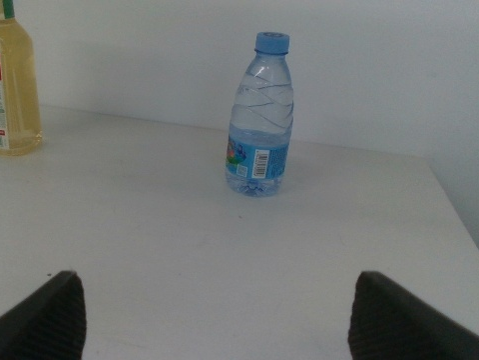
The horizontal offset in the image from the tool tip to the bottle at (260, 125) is 5.6 centimeters right.
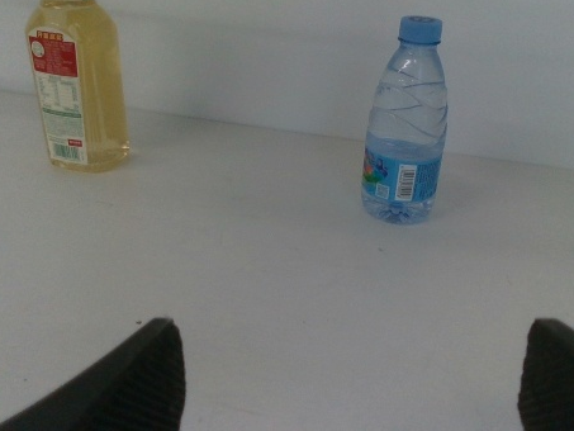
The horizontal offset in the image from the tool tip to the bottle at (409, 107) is 5.7 centimeters right.
